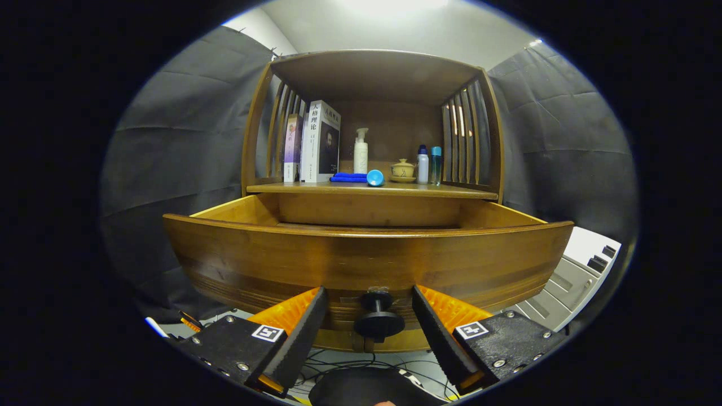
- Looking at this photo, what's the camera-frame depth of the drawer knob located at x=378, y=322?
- 0.111 m
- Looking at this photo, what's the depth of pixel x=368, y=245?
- 0.136 m
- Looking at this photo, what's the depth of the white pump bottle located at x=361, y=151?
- 0.540 m
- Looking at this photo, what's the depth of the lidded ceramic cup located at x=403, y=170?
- 0.529 m
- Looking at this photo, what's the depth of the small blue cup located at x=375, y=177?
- 0.334 m
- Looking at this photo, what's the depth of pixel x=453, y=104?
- 0.480 m
